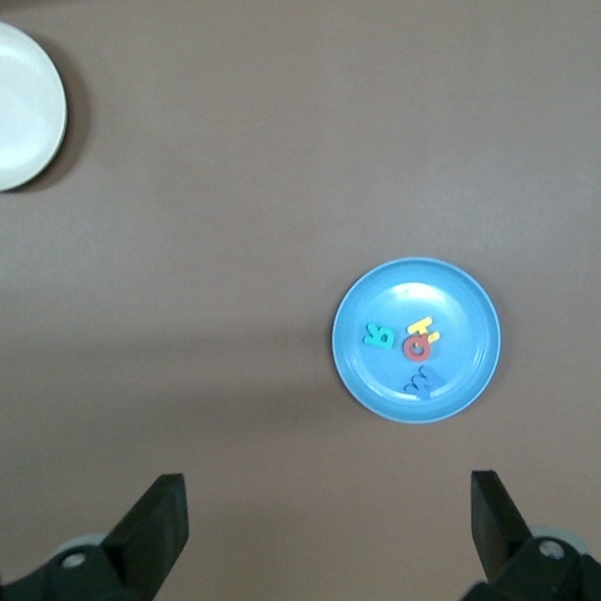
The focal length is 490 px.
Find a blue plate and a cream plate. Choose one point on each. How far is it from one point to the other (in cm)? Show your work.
Blue plate: pixel (465, 374), depth ≈ 58.5 cm
Cream plate: pixel (9, 113), depth ≈ 59.3 cm
Difference across the image ≈ 64.6 cm
Depth difference = 59.3 - 58.5 = 0.8 cm
Distance = √(difference across the image² + depth difference²) = √(64.6² + 0.8²) = 64.6 cm
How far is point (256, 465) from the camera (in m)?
0.616
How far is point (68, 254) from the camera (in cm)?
60.7
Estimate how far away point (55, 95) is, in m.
0.580
